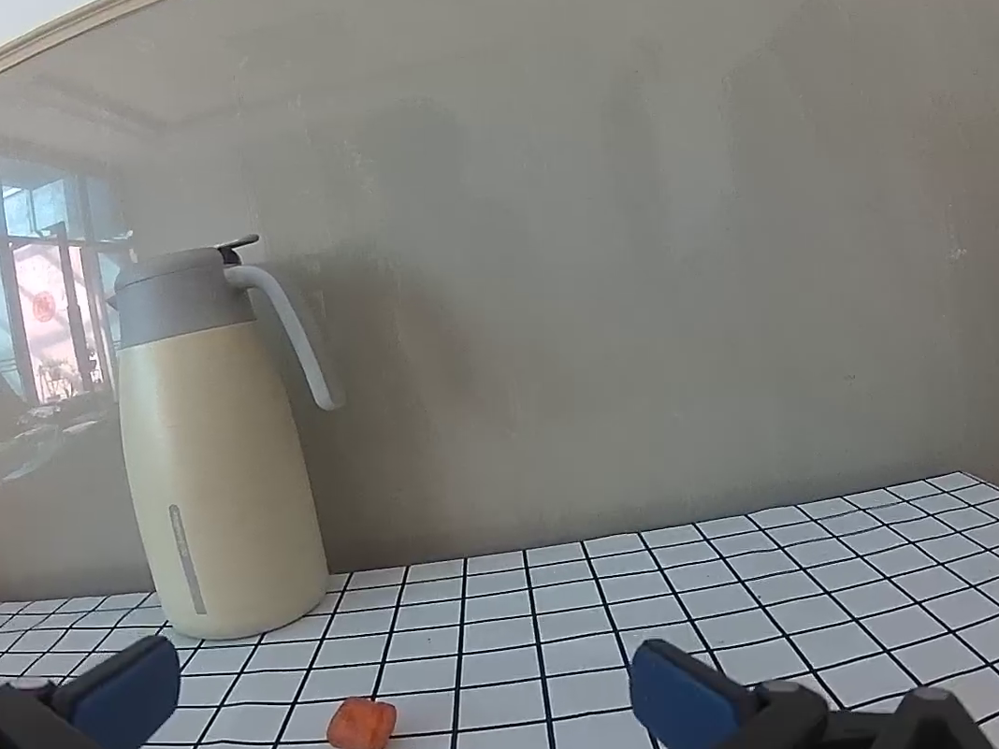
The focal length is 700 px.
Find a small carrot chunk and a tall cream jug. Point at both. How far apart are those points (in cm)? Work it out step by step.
Small carrot chunk: at (359, 727), depth ≈ 31.4 cm
Tall cream jug: at (219, 482), depth ≈ 45.2 cm
Difference across the image ≈ 15.3 cm
Depth difference = 45.2 - 31.4 = 13.8 cm
Total distance = √(difference across the image² + depth difference²) = √(15.3² + 13.8²) = 20.6 cm
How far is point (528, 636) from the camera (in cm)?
41.1
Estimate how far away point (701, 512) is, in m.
0.554
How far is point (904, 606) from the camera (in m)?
0.329
